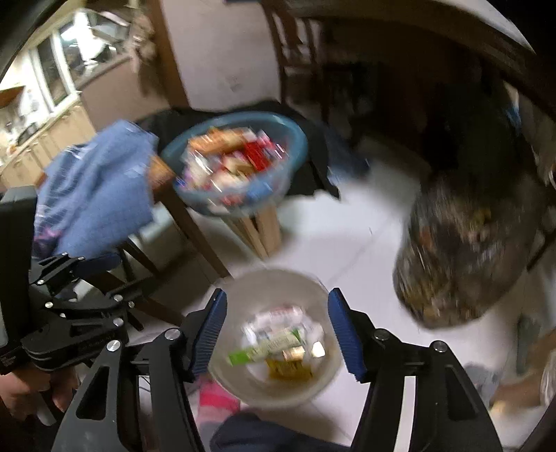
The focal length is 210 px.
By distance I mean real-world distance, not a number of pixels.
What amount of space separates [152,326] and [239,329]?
14.02 inches

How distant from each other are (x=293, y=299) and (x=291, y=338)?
9.3 centimetres

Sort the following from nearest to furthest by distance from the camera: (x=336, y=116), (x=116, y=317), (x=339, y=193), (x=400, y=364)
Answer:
(x=400, y=364) < (x=116, y=317) < (x=339, y=193) < (x=336, y=116)

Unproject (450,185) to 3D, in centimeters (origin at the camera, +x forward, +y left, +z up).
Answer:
(48.2, -52.7, 15.9)

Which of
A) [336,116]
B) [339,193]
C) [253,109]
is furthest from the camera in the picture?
[336,116]

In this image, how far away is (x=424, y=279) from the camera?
48.3cm

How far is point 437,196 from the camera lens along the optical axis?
473mm

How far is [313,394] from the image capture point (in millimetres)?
251

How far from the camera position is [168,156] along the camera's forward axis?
0.47 meters

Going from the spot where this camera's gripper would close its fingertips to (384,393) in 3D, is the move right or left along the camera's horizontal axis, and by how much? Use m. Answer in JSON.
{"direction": "right", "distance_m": 0.036}

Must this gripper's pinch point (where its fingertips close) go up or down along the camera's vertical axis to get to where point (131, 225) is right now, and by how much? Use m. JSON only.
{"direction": "up", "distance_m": 0.053}

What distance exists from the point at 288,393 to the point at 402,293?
417 millimetres

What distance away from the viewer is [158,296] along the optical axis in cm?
65.9

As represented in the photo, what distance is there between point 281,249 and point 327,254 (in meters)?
0.16

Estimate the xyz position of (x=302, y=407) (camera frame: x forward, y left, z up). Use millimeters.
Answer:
(424, -65, -444)

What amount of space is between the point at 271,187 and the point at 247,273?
0.580ft

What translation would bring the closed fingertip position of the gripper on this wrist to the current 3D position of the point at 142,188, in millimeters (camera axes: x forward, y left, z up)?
(121, 190, 104)

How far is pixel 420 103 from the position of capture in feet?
1.99

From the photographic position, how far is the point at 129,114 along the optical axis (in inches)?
37.28

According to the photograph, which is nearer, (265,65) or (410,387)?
(410,387)

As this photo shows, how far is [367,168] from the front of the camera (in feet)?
2.97

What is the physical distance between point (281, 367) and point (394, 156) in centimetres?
110.5

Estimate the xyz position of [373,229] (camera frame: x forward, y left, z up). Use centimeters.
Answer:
(72.2, -34.6, 2.9)

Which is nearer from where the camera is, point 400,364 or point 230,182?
point 400,364

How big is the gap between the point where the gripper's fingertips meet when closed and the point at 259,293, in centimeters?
34.0

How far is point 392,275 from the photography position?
0.61 m
